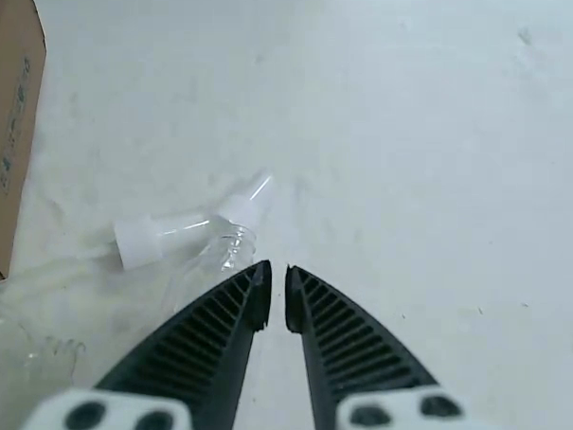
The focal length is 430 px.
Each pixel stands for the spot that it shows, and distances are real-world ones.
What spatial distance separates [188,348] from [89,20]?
27.0 cm

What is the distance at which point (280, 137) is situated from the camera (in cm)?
25.7

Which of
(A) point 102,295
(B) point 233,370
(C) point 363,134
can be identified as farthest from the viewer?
(C) point 363,134

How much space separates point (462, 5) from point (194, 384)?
417mm

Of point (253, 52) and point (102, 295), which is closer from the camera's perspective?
point (102, 295)

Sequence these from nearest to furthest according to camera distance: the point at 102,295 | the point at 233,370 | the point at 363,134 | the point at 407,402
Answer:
the point at 407,402
the point at 233,370
the point at 102,295
the point at 363,134

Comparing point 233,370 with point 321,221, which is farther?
point 321,221

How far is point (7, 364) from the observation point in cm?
16.9

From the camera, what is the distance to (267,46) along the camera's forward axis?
304 millimetres

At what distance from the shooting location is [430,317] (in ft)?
0.691

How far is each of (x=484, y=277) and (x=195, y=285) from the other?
0.499 ft

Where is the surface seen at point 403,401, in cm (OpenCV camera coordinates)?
(2.1, 3.3, 7.5)

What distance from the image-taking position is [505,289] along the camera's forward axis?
8.97 inches

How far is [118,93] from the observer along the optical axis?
0.834ft

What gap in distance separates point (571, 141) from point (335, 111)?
17.8 cm

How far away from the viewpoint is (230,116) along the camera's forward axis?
26.0cm

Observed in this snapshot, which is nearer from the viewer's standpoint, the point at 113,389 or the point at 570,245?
the point at 113,389

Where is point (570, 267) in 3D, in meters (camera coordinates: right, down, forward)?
(0.164, 0.030, 0.244)

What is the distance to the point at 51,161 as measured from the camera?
220mm

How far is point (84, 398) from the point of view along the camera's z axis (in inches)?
2.97

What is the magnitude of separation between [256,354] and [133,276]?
0.066 metres

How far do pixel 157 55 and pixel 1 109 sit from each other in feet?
0.359

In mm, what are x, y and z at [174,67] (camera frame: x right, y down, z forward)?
(-71, -94, 275)
